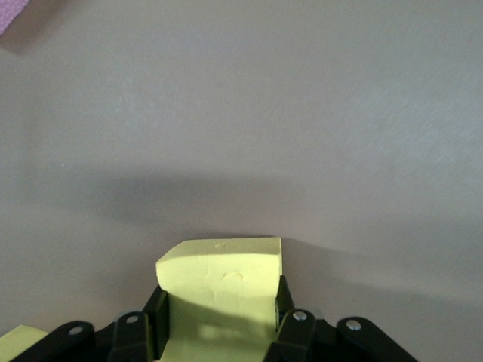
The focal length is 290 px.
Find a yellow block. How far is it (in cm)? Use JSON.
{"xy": [220, 282], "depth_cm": 13.0}
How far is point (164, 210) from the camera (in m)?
0.208
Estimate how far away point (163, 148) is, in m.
0.205
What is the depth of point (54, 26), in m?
0.212
